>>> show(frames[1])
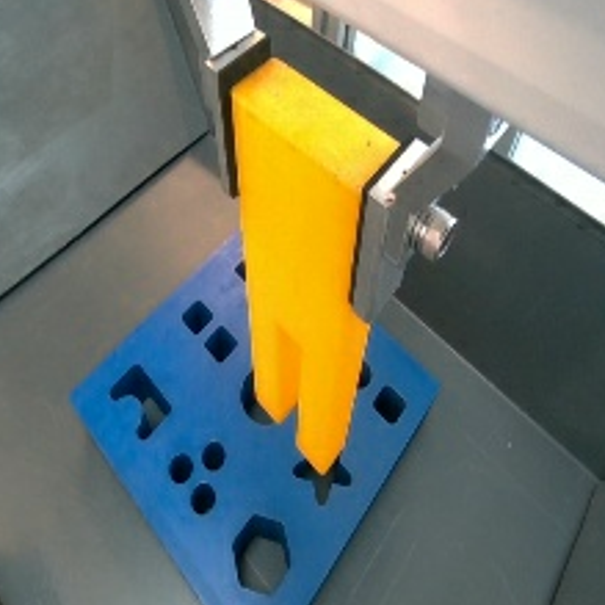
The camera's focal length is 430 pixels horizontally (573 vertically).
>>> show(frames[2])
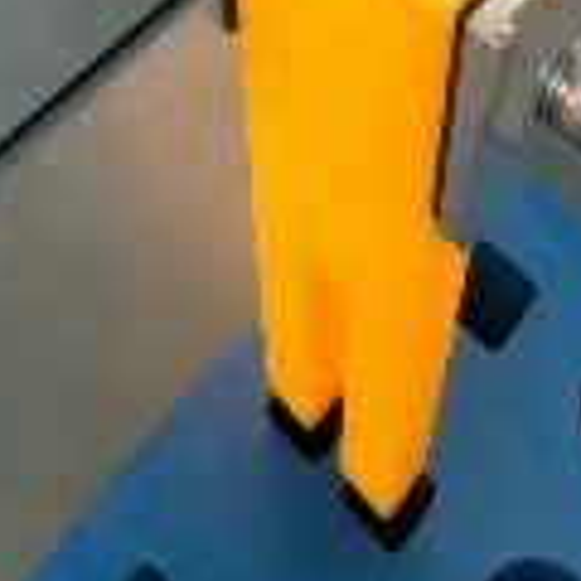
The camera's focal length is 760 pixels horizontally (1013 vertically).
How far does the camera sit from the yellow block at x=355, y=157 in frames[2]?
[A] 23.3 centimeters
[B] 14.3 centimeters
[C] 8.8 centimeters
B

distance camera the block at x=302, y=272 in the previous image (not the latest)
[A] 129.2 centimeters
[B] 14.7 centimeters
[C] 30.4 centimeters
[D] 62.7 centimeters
B

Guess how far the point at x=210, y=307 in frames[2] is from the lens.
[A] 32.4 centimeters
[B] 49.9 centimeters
A

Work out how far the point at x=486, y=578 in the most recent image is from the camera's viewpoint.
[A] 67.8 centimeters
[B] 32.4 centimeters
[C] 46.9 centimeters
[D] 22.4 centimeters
D

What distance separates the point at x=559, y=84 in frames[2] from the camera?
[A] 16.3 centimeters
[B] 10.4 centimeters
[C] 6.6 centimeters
B

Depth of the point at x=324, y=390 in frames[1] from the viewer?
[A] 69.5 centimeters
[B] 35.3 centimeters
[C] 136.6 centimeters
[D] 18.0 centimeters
D

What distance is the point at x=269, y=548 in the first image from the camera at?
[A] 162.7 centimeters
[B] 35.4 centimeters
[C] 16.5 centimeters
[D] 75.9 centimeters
B

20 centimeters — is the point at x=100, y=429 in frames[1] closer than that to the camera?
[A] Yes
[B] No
B

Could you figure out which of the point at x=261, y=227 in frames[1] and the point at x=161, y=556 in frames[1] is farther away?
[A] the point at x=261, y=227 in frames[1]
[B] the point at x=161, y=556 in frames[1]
B

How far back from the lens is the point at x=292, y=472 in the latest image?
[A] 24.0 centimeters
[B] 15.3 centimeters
A

